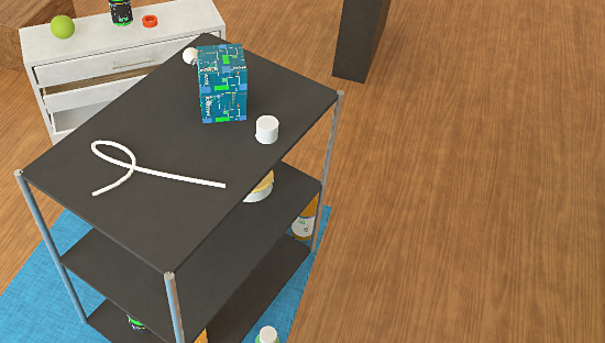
How far away does the box at 222,83 sit from the point where this was shot?

Maybe 30.1 inches.

how far is it the surface at 372,313 to the box at 222,83

About 50.6 inches, straight-line.

Tell me the distance from the camera to the surface at 372,313.

I'd say 73.2 inches.

In this picture, how far from the camera is the surface at 338,200?

85.0 inches.

What depth does the camera see the surface at 295,81 at?

35.2 inches.

